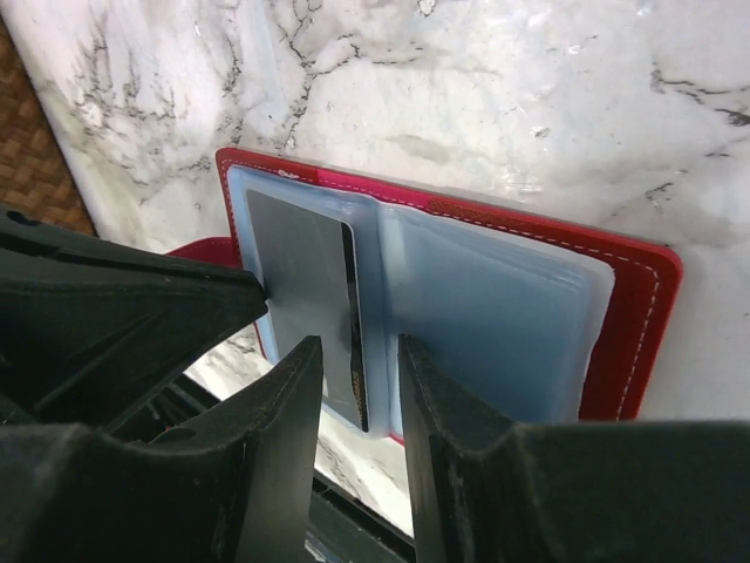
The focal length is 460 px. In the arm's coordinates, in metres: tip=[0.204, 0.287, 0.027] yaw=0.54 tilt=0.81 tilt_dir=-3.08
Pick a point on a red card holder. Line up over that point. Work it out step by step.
Red card holder: at (647, 269)
Going straight down, the gripper lands at: (363, 342)
Offset right in the image ~ 0.070 m
Offset up in the image ~ 0.049 m
Image right, in the arm's axes = (cos(yaw), sin(yaw)) = (cos(0.54), sin(0.54)) = (0.858, 0.514)
Image up, in the arm's axes = (-sin(yaw), cos(yaw)) = (-0.514, 0.858)
Move = offset right * image right + offset up * image up = 0.070 * (0.858, 0.514) + 0.049 * (-0.514, 0.858) = (0.035, 0.078) m
New position = tip + move = (0.204, 0.287) + (0.035, 0.078) = (0.239, 0.365) m
Length of the move = sqrt(0.035**2 + 0.078**2) = 0.085 m
Already lined up (within 0.02 m)? 0.085 >= 0.02, so no
